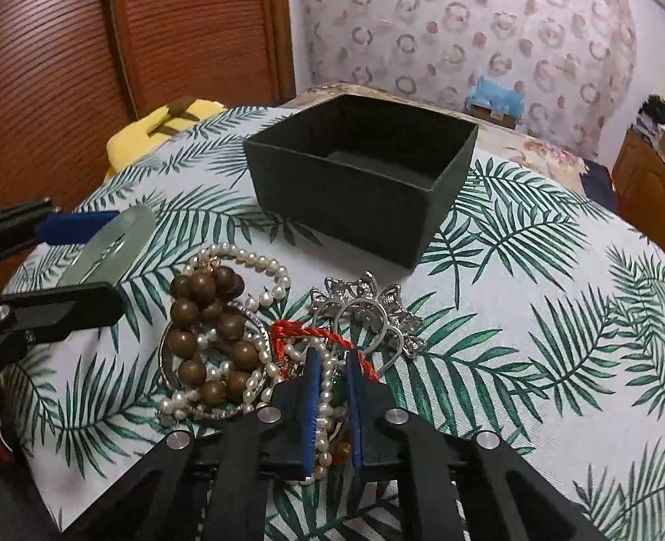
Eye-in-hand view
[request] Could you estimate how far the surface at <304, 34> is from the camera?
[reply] approx. 170.4 cm
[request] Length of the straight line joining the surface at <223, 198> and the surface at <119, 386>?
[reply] approx. 16.8 cm
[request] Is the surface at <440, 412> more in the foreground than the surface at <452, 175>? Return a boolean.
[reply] true
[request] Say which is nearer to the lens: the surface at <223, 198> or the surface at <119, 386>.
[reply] the surface at <119, 386>
